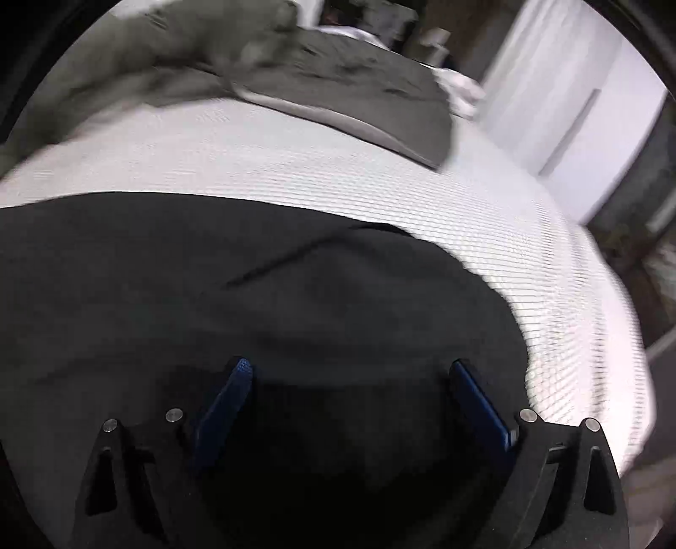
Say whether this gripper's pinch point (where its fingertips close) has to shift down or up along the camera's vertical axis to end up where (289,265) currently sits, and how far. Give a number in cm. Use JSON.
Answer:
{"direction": "up", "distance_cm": 5.1}

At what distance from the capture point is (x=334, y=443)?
0.11 meters

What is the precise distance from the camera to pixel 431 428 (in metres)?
0.11

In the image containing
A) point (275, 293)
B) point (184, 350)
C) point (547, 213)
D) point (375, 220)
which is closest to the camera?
point (184, 350)

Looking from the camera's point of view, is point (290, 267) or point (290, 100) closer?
point (290, 267)

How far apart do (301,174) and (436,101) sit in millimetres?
589

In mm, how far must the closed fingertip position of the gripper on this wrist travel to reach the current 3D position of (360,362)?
10

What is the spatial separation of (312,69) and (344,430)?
2.126ft

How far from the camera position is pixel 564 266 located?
27.9 cm

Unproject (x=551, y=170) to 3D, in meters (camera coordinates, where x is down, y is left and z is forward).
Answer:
(-0.733, -1.299, 1.102)

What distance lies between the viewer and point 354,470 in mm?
99

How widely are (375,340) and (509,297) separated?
0.479 ft

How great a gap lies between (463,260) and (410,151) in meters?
0.20

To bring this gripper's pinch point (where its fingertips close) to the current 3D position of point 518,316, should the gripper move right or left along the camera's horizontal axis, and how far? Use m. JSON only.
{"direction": "right", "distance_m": 0.152}

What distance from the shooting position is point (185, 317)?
12.9 cm

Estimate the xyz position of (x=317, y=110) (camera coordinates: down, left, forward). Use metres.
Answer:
(-0.283, 0.045, 0.339)

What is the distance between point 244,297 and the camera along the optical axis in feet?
0.47

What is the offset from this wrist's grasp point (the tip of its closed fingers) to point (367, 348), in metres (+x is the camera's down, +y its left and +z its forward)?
(-0.002, -0.011, 0.012)

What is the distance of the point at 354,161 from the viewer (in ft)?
0.92

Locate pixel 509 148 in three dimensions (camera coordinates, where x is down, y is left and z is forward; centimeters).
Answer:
(-92.7, -109.0, 127.2)

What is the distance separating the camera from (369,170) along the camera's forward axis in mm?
273

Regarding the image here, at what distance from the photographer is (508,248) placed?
0.831 feet

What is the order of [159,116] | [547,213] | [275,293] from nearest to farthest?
[275,293] → [159,116] → [547,213]

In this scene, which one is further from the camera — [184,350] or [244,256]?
[244,256]

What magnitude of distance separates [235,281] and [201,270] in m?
0.03

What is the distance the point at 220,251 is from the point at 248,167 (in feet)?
0.36
